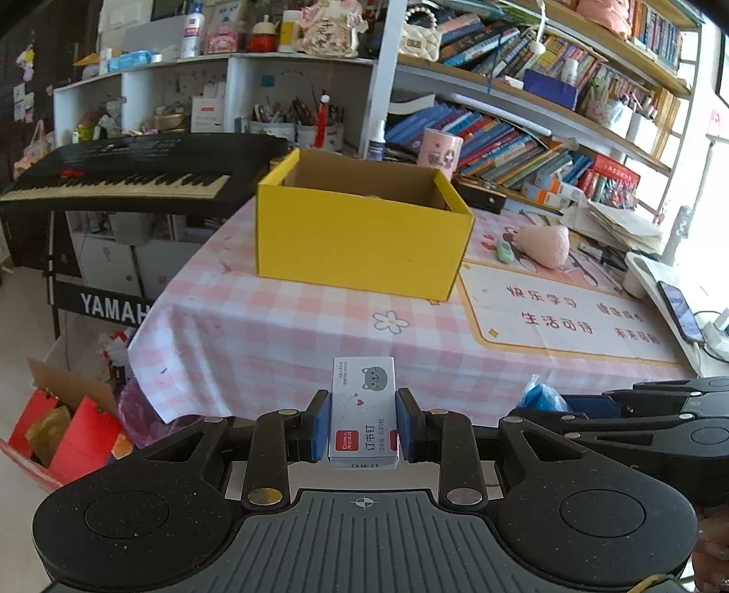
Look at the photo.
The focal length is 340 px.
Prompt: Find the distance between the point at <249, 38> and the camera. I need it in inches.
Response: 24.7 in

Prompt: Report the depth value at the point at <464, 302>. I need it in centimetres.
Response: 42.5 cm

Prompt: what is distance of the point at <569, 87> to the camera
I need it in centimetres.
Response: 62.1 cm

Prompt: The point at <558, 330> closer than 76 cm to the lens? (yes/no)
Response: Yes

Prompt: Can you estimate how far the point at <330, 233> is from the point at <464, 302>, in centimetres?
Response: 19.1 cm

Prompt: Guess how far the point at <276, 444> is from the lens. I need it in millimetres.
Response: 80 mm

